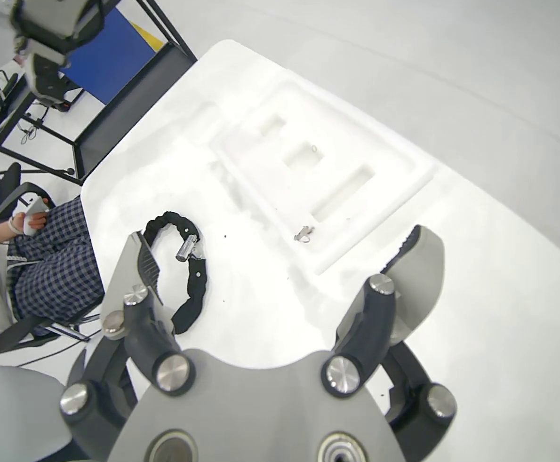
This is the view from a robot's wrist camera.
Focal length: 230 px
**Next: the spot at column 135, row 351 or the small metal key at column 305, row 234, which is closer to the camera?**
spot at column 135, row 351

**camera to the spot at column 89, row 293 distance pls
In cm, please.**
60.9

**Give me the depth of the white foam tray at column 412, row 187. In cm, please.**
28.6

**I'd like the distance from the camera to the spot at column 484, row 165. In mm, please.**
819

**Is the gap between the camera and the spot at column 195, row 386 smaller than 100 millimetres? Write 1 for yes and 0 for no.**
1

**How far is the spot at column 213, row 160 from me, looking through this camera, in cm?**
44.1

